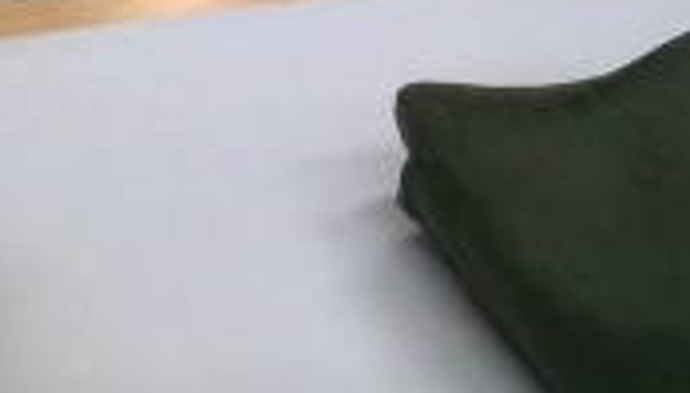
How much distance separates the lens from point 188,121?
1.199 ft

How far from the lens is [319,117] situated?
381 millimetres

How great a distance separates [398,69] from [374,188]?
0.109 metres

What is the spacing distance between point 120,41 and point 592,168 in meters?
0.245

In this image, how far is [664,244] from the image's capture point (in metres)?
0.253

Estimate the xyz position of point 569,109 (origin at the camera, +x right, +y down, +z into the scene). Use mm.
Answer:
(75, -30, 297)

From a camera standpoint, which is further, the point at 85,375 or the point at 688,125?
the point at 688,125

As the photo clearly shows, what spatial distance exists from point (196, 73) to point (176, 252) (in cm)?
13.2

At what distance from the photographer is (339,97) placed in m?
0.396

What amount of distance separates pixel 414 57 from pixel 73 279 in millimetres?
230

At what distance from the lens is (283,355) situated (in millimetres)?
260

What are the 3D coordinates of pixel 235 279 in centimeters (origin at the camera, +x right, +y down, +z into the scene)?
(-3.7, 2.8, 28.5)

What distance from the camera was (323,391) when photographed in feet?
0.822

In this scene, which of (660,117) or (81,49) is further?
(81,49)

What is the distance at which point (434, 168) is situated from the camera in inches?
11.01

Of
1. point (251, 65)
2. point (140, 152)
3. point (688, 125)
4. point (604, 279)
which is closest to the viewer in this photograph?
point (604, 279)

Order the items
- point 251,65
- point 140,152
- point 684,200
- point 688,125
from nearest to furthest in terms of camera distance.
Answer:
1. point 684,200
2. point 688,125
3. point 140,152
4. point 251,65

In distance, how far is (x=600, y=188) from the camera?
271 millimetres

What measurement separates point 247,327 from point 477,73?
0.216m

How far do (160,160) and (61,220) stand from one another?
0.169 ft

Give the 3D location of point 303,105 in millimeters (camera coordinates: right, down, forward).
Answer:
(-20, -41, 388)

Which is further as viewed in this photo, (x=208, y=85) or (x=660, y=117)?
(x=208, y=85)

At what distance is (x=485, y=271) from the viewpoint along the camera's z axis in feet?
0.848
